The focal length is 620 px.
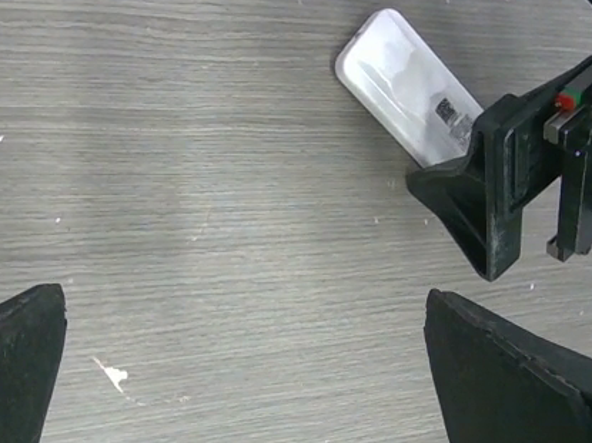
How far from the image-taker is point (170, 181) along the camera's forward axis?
0.309 metres

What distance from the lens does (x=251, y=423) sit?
0.337m

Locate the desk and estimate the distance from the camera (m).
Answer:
(77,93), 0.287 m

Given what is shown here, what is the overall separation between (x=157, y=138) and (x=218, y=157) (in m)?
0.033

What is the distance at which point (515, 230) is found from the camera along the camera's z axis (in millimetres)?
297

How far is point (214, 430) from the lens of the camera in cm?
32.8

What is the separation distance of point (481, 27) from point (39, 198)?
0.903 feet

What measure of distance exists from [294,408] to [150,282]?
0.111 metres

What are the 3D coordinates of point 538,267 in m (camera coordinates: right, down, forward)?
(0.158, 0.030, 0.414)

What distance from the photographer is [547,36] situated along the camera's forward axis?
0.404m

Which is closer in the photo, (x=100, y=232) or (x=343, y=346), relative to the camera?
(x=100, y=232)

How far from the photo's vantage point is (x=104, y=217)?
0.296m

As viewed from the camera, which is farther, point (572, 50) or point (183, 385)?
point (572, 50)

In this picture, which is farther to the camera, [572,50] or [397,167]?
[572,50]

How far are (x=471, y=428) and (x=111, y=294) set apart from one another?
0.721ft

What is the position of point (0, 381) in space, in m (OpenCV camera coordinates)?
(-0.054, 0.029, 0.108)

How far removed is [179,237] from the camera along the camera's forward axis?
1.026 ft

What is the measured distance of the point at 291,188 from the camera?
1.106 feet
